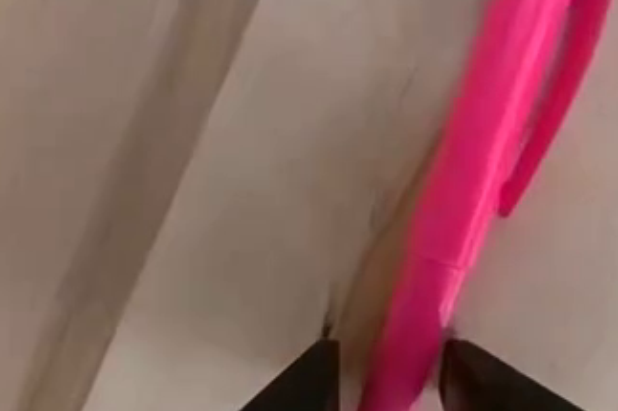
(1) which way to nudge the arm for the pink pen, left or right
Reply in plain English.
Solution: To grasp the pink pen, the jaws have to slide right.
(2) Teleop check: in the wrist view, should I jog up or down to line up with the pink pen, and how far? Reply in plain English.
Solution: In the gripper frame, the vertical correction needed to align with the pink pen is 59 millimetres up.
